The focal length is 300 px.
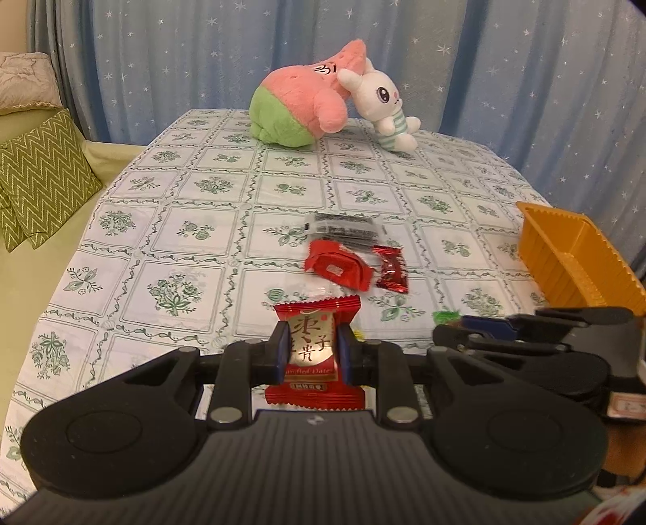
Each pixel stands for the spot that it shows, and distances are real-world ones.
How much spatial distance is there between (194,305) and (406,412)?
216mm

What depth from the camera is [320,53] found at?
666 millimetres

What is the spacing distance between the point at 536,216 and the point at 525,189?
247mm

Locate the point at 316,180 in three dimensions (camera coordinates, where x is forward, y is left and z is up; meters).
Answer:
(0.406, -0.002, 0.103)

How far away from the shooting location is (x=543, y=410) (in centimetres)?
5.0

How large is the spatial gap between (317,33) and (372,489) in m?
0.848

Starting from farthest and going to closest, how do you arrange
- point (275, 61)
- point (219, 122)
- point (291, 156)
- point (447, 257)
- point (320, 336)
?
point (275, 61)
point (219, 122)
point (291, 156)
point (447, 257)
point (320, 336)

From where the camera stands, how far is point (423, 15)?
0.514 m

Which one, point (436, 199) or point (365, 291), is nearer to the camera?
point (365, 291)

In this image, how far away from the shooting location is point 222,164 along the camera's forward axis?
1.358 feet

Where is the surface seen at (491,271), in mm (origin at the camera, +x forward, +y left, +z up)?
(315, -210, -19)

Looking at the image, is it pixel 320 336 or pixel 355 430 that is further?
pixel 320 336

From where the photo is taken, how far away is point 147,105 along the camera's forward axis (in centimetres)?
86.3

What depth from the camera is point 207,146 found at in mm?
459

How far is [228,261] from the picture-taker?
0.281 meters

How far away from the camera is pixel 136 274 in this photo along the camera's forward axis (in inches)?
9.88

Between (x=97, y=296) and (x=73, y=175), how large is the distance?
2.953ft

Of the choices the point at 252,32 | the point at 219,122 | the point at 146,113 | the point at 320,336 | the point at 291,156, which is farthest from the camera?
the point at 146,113

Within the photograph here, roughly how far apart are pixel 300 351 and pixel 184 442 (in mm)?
92

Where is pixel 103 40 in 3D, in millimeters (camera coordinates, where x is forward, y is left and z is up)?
(680, 769, 783)

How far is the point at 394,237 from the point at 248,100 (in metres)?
0.699

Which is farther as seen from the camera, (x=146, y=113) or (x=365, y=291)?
(x=146, y=113)

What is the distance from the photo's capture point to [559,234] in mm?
354
